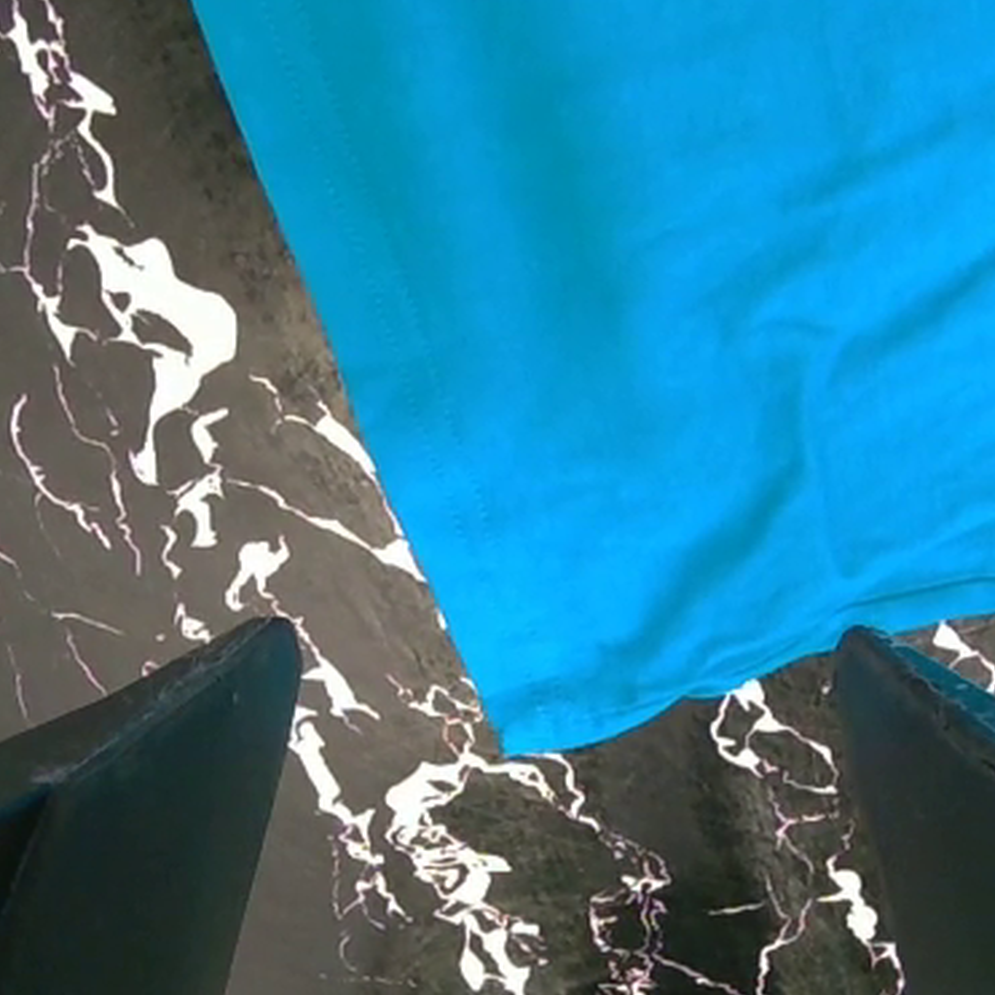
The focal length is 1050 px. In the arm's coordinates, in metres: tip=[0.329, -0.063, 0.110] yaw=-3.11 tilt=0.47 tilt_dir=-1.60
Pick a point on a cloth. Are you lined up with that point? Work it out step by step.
Cloth: at (808, 250)
Going straight down, the gripper lands at: (557, 435)
Offset right in the picture: about 0.054 m
Offset up in the picture: about 0.042 m
Picture right, in the arm's axes = (cos(yaw), sin(yaw)) = (cos(-3.11), sin(-3.11)) = (-1.000, -0.032)
Picture up, in the arm's axes = (-sin(yaw), cos(yaw)) = (0.032, -1.000)
Move = offset right * picture right + offset up * picture up = 0.054 * (-1.000, -0.032) + 0.042 * (0.032, -1.000) = (-0.053, -0.044) m
Goal = tip + move = (0.329, -0.063) + (-0.053, -0.044) = (0.276, -0.107) m
Distance to move = sqrt((-0.053)^2 + (-0.044)^2) = 0.069 m
Lined up (within 0.02 m)? 0.069 >= 0.02, so no
